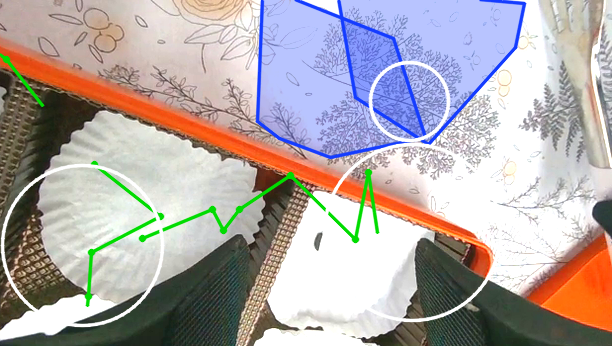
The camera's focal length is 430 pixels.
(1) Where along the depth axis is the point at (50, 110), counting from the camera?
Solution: 174 mm
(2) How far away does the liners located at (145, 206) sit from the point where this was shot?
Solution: 203 mm
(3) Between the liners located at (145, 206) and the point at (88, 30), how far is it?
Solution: 79 mm
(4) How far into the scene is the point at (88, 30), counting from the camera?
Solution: 189 mm
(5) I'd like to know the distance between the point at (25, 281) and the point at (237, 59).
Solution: 139 mm
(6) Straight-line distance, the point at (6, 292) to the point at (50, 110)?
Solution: 85 mm
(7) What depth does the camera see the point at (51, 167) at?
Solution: 183 mm
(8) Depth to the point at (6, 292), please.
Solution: 193 mm
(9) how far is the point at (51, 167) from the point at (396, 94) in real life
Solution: 170 mm
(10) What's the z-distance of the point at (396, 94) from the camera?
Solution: 237 mm
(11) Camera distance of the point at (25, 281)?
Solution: 196 mm
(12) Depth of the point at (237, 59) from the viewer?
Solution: 209 mm
